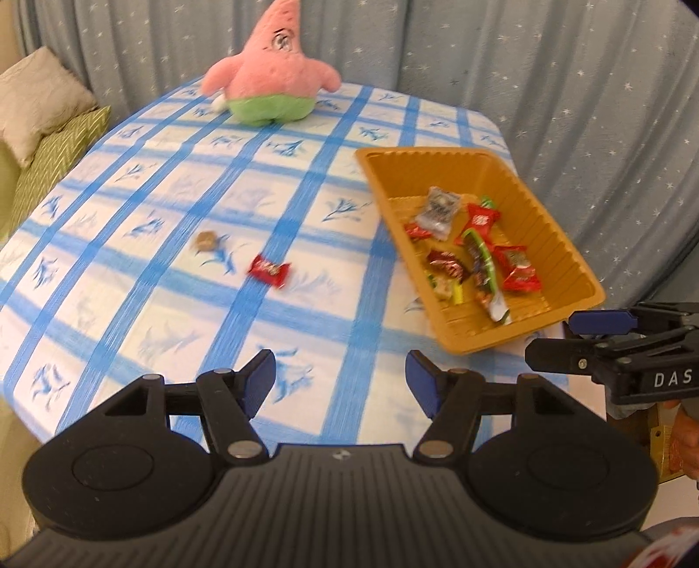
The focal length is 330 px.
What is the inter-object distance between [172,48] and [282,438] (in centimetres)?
107.8

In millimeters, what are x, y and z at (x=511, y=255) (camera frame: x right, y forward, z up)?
(195, 337, 24)

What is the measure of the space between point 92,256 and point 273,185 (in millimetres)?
263

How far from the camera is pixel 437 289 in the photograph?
12.55 inches

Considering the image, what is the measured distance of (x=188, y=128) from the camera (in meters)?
0.524

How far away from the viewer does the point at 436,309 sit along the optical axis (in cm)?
24.4

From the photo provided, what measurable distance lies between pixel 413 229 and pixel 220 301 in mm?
221

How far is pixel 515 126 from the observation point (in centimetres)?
74.0

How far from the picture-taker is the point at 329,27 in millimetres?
668

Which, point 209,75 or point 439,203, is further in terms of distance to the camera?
point 209,75

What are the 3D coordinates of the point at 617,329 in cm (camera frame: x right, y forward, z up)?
(18.9, 16.1, -3.6)

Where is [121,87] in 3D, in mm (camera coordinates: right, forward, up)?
(-822, 861, 711)

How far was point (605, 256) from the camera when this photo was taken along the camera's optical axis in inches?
37.23

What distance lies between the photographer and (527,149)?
0.792 metres

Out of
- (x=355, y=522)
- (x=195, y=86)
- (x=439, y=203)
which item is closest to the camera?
(x=355, y=522)

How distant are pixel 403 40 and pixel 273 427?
0.854m

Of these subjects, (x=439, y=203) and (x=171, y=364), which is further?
(x=439, y=203)

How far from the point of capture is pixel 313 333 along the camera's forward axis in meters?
0.296

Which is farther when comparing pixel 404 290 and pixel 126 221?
pixel 126 221

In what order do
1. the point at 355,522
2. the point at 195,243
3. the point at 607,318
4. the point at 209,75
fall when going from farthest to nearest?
1. the point at 209,75
2. the point at 195,243
3. the point at 607,318
4. the point at 355,522

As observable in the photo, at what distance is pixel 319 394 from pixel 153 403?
200mm

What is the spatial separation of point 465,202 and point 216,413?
438 mm

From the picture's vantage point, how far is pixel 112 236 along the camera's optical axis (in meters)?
0.348
